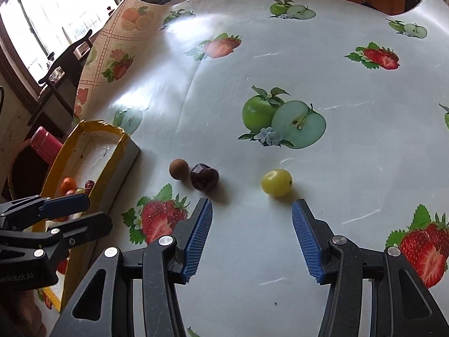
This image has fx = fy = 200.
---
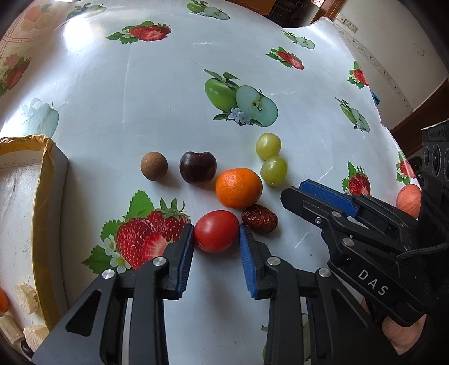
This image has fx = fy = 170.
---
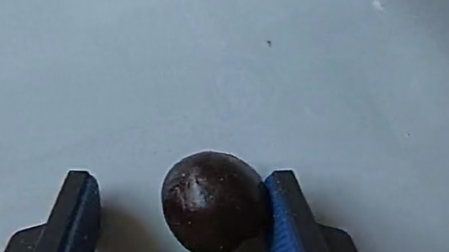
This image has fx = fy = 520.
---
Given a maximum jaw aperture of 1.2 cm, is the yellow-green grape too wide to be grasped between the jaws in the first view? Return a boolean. true
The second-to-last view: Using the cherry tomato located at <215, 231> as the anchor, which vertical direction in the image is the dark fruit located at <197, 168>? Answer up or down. up
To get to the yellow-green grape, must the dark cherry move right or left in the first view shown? right
